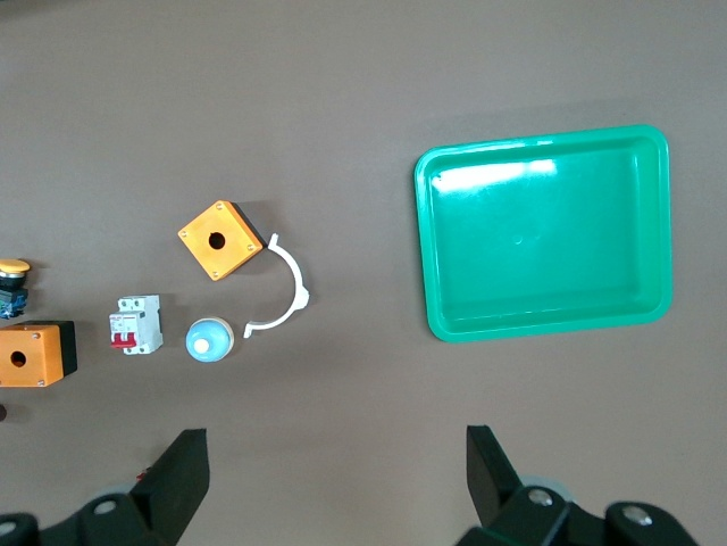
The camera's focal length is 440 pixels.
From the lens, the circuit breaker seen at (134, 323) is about 570 millimeters away.
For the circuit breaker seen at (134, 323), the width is 63 millimeters.
